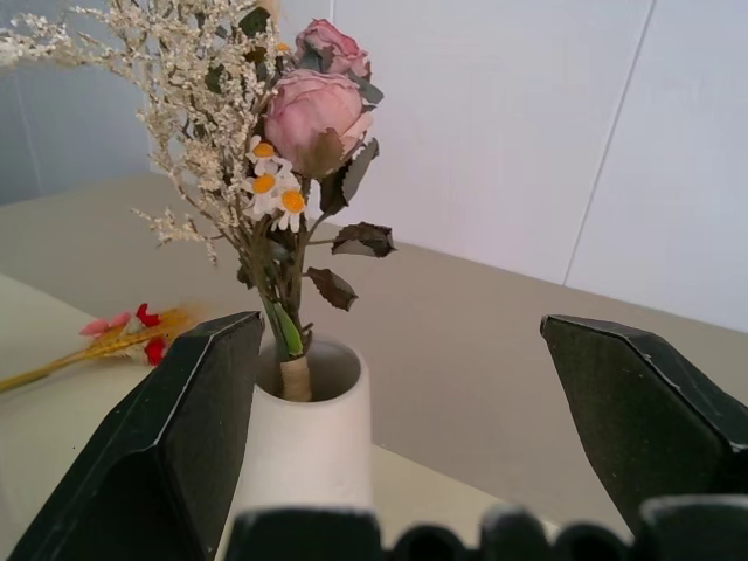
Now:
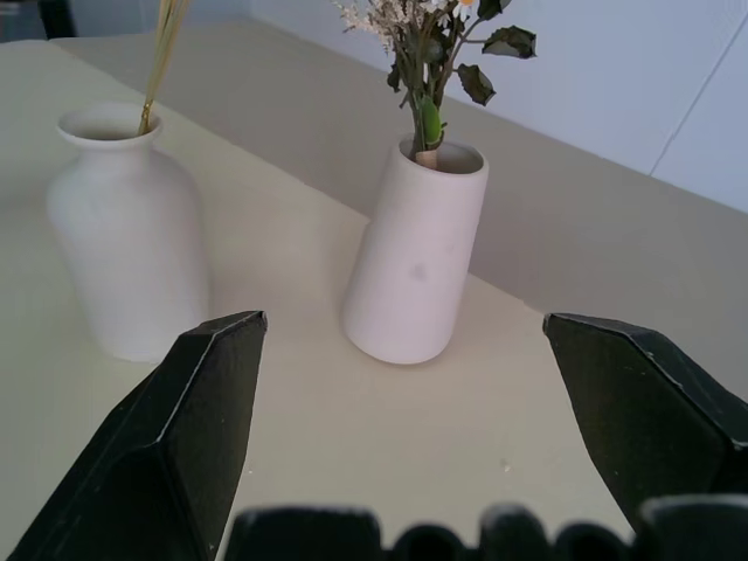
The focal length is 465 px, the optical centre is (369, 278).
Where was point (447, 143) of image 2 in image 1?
[315, 341]
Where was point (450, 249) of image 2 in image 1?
[338, 482]
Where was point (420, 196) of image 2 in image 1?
[284, 431]
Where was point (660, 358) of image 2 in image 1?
on the gripper
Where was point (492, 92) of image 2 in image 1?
[353, 296]
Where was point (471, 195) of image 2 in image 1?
[351, 417]
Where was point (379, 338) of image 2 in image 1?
out of view
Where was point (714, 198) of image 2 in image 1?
[629, 298]
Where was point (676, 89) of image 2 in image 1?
[568, 202]
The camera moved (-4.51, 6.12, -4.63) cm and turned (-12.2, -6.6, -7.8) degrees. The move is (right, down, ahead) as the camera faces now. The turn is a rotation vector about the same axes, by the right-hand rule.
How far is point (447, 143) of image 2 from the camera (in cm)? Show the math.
Same point in image 1: (315, 341)
Lens distortion: small
Without the rotation = (315, 341) rotated by (12.2, 6.6, 7.8) degrees = (368, 237)
Shift in y = 237 − 143 = 94 px
Pixels from centre = 237 − 278 = -41 px
Depth = (focal length × move down − pixels from centre × move ahead) / shift = (465 × 6.12 − (-41) × (-4.63)) / 94 = (2845.8 − 189.83) / 94 = 2655.97 / 94 = 28.3 cm
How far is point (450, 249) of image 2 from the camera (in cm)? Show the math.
Same point in image 1: (338, 482)
Lens distortion: small
Without the rotation = (338, 482) rotated by (12.2, 6.6, 7.8) degrees = (373, 370)
Shift in y = 370 − 249 = 121 px
Pixels from centre = 370 − 278 = 92 px
Depth = (focal length × move down − pixels from centre × move ahead) / shift = (465 × 6.12 − 92 × (-4.63)) / 121 = (2845.8 − (-425.96)) / 121 = 3271.76 / 121 = 27.0 cm
